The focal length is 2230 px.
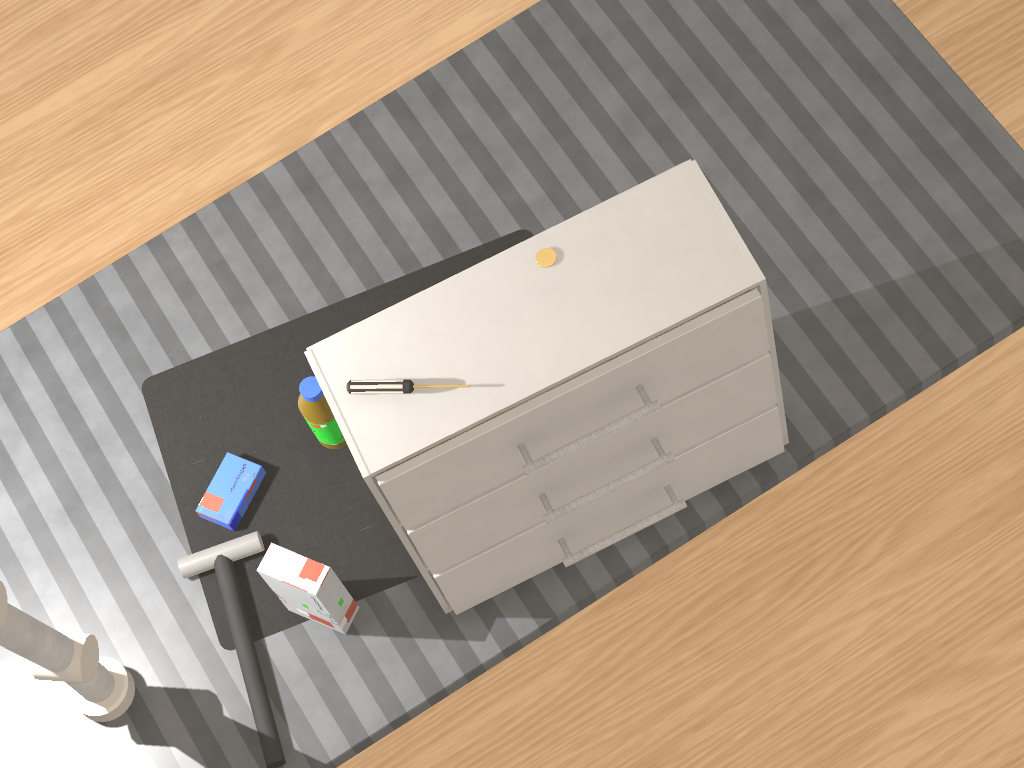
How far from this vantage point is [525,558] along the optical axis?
276.5 centimetres

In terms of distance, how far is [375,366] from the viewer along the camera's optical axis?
2470mm

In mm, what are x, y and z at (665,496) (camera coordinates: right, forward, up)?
(192, 2793, -141)

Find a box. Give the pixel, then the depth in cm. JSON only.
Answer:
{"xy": [231, 491], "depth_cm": 292.8}

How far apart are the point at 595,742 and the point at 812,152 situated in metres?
1.003

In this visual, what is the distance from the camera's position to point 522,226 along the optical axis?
304.7 centimetres

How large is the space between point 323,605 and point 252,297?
52.7 centimetres

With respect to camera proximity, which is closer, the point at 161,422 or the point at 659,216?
the point at 659,216

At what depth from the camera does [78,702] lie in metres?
2.831

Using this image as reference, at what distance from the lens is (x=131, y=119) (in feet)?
13.336

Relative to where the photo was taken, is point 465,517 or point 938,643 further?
point 938,643

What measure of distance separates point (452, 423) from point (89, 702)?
716 millimetres

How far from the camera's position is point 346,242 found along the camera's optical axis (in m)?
3.083

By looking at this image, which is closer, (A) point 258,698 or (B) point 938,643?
(A) point 258,698

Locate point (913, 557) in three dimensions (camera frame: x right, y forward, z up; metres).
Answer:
(0.625, 3.480, -0.270)

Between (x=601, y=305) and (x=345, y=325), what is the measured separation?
0.659 meters

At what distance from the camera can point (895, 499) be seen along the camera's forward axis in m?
3.524

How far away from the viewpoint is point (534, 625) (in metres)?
2.809
